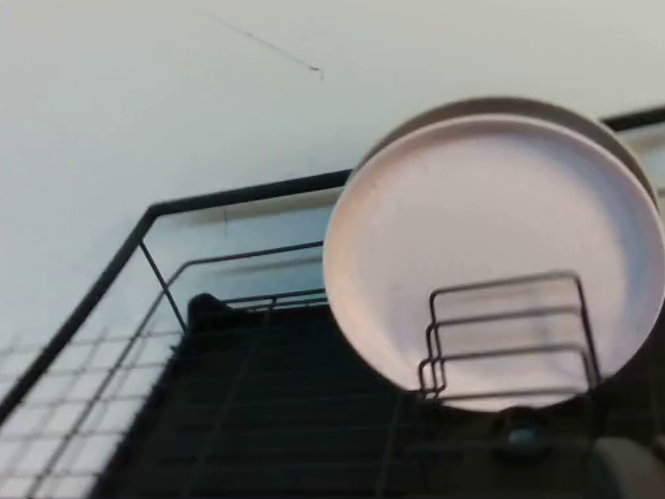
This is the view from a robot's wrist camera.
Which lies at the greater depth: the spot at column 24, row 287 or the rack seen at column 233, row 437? The spot at column 24, row 287.
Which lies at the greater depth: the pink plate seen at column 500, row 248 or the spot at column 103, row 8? The spot at column 103, row 8.
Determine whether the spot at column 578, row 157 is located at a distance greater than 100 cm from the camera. no
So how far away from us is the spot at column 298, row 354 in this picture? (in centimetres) 57.5 cm or so.
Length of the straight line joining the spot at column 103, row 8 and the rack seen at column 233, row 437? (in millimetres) I get 299 mm.
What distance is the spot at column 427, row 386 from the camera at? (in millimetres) Roughly 489 mm.
